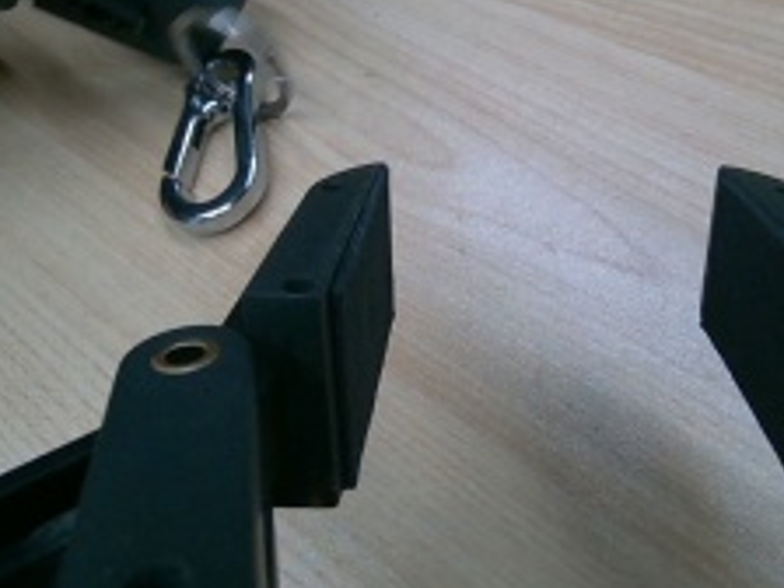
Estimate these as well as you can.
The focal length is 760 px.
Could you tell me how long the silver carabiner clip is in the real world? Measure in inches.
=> 1.7 in
